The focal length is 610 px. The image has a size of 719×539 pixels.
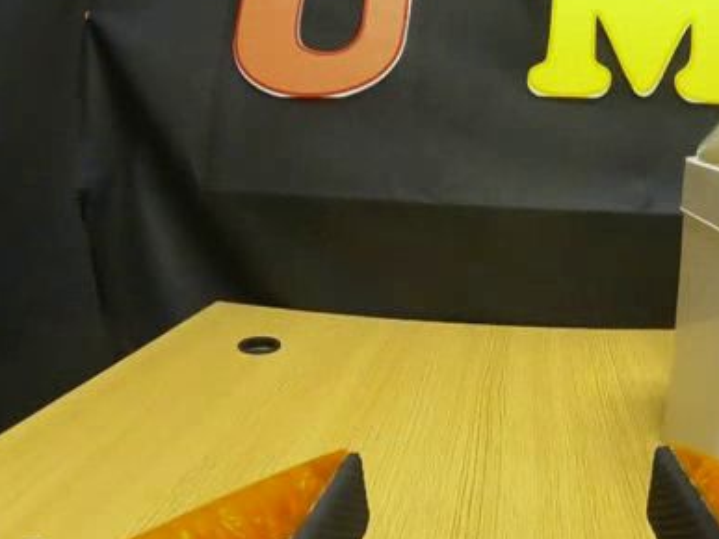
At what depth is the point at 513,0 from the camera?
0.673m

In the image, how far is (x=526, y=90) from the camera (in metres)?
0.691

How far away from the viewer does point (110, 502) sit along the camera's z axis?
0.379 m

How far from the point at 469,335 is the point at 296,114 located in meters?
0.401

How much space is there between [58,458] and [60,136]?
0.572 meters

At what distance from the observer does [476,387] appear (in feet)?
1.845

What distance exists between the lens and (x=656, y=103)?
25.41 inches

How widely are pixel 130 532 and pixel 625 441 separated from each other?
39.0cm

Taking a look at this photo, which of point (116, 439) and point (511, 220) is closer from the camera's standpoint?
point (116, 439)

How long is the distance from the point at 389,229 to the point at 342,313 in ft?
0.501

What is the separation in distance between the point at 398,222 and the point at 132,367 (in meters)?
0.391

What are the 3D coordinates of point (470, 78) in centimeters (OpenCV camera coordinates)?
(13.4, -27.4, 70.9)

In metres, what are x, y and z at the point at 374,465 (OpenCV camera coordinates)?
(0.004, 0.171, 0.439)

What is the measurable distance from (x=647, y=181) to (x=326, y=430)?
0.510 meters

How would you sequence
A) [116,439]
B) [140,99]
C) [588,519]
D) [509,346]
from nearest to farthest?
[588,519] < [116,439] < [509,346] < [140,99]

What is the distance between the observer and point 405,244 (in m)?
0.774

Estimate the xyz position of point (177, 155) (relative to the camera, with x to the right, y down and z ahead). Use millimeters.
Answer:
(-273, -179, 830)

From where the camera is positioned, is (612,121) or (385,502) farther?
(612,121)

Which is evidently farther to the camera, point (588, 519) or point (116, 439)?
point (116, 439)

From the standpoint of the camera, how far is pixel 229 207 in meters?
0.835

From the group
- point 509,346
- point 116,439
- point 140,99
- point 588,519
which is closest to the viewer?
point 588,519

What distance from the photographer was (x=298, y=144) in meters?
0.788

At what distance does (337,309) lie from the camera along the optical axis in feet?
2.723
